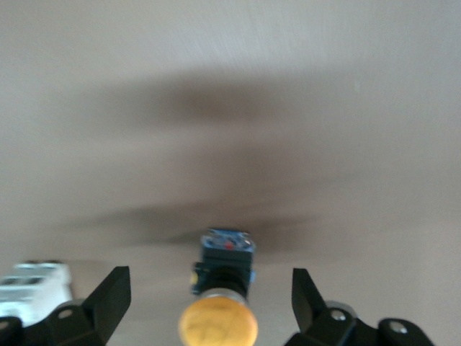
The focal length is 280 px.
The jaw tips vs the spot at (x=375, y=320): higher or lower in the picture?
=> The jaw tips are higher in the picture.
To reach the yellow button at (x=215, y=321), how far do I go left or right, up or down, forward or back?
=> Looks like 0.002 meters right, 0.012 meters down and 0.025 meters back.
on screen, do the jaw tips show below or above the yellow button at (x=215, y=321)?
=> The jaw tips appear above the yellow button at (x=215, y=321) in the camera image.
